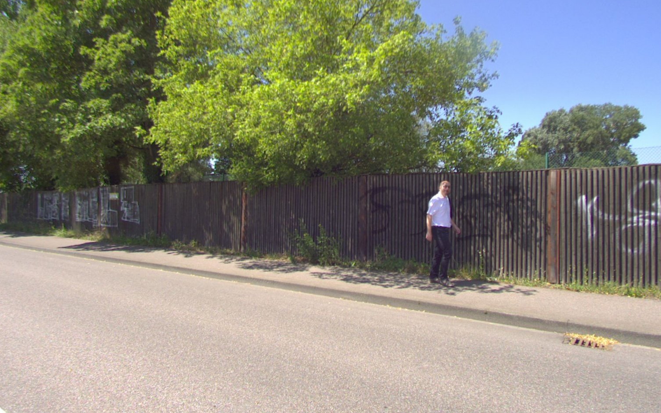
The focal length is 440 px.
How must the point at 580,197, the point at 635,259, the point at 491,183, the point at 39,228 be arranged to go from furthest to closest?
the point at 39,228 → the point at 491,183 → the point at 580,197 → the point at 635,259

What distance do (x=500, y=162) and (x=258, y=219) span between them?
21.1ft

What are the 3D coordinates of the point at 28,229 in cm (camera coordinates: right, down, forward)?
(-1349, 97, 1933)

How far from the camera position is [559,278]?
7875 mm

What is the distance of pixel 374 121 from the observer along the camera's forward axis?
32.9 feet

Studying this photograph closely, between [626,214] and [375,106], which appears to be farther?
[375,106]

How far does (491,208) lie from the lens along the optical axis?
28.1 feet

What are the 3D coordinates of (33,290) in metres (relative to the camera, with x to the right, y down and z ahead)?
(-5.41, 1.48, 7.89)

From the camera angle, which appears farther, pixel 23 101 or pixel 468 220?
pixel 23 101

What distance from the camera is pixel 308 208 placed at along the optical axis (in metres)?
11.1

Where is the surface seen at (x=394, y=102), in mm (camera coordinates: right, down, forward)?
(1400, -2224, 9540)

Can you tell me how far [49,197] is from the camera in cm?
2057

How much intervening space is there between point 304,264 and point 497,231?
4.46 m

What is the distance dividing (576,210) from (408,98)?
3.79 m

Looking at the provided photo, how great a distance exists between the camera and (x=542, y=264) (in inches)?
316

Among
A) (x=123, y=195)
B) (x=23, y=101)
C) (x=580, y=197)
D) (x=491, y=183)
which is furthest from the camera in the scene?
(x=123, y=195)

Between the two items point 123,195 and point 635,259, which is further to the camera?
point 123,195

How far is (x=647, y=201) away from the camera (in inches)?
280

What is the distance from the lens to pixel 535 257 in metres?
8.10

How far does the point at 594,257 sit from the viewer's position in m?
7.55

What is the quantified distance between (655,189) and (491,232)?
8.69 ft

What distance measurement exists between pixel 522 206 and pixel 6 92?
15.3 meters

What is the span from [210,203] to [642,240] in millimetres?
10703
